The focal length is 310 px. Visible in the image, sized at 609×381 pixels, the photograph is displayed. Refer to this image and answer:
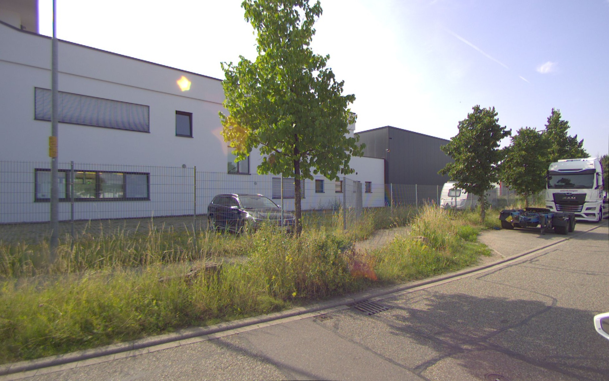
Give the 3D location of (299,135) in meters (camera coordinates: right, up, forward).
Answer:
(-0.12, 0.93, 5.28)

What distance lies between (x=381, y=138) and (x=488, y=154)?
19.3m

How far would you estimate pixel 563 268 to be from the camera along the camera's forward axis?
6765 mm

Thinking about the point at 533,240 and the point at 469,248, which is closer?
the point at 469,248

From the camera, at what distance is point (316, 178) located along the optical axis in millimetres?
9943

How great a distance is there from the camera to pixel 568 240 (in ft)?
36.0

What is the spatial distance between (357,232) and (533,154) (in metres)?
16.9

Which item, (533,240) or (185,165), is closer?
(533,240)

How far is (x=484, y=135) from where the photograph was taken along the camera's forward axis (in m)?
14.9

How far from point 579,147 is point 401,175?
1627 centimetres

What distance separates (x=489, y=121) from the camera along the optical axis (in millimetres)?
15203

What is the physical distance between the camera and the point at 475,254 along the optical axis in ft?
26.8

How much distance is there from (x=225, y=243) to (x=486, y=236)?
956cm

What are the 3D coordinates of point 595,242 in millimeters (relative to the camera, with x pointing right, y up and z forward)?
(9794, -1615, 10605)

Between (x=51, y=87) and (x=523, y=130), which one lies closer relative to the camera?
(x=51, y=87)

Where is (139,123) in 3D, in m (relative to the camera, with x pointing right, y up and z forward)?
(-9.90, 3.97, 18.50)

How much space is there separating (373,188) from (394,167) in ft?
12.2

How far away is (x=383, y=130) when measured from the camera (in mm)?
33769

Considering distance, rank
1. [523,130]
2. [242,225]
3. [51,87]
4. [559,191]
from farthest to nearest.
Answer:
[523,130], [559,191], [242,225], [51,87]

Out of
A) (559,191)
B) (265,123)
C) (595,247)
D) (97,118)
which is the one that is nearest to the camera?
(265,123)

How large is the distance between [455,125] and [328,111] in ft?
44.5

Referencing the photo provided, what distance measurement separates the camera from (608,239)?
36.5 ft

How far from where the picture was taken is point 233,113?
4946 mm
